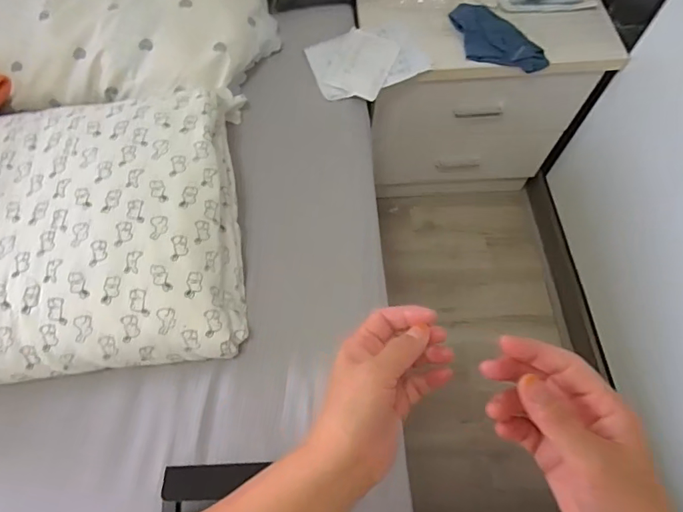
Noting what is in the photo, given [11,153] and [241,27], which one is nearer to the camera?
[11,153]

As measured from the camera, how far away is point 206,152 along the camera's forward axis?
2.124 feet

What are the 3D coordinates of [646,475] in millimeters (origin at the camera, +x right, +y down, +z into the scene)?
(161, 117, 280)

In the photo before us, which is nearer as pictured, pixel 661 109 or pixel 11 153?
pixel 11 153

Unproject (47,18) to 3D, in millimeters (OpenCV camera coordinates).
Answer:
(-503, -407, 746)

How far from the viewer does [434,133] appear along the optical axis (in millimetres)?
1069

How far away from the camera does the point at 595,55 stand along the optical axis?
93.3 centimetres

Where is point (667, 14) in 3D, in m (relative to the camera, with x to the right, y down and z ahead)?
(0.536, -0.404, 0.844)

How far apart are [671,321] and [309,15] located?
2.910 ft

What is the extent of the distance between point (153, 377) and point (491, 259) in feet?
3.092

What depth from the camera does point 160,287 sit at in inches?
22.37

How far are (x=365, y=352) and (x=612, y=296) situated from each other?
885 mm

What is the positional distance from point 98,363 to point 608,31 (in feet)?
3.477

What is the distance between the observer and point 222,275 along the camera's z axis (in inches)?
25.03

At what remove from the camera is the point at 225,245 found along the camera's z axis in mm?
651

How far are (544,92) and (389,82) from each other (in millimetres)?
335

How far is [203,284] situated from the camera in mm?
590

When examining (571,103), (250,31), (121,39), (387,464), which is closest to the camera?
(387,464)

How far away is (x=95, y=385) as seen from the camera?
618 mm

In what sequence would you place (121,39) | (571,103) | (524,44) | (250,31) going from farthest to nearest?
(571,103) → (524,44) → (250,31) → (121,39)

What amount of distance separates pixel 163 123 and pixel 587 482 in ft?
2.054

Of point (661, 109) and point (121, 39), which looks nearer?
point (121, 39)

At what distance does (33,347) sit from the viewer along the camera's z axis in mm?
549
